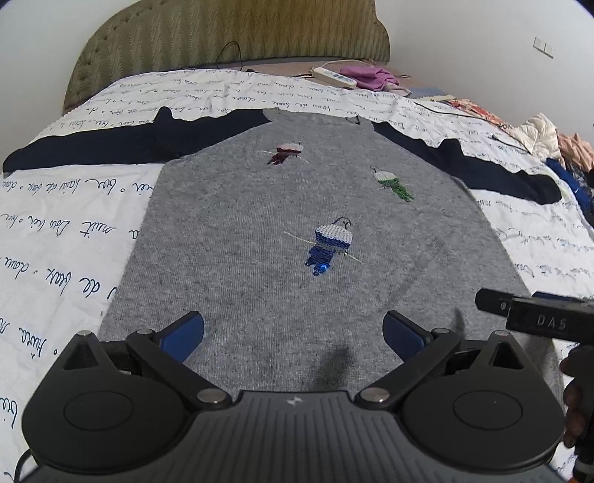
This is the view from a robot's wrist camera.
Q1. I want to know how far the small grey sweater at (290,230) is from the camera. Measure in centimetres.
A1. around 25.9 centimeters

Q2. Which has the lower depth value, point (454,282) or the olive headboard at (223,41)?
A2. point (454,282)

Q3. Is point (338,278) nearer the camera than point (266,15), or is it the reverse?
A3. point (338,278)

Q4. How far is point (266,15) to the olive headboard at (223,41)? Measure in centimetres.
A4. around 24.5 centimeters

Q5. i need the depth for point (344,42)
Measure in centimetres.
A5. around 130.4 centimeters

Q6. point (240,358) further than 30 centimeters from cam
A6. no

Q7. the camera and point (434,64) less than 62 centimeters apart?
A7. no

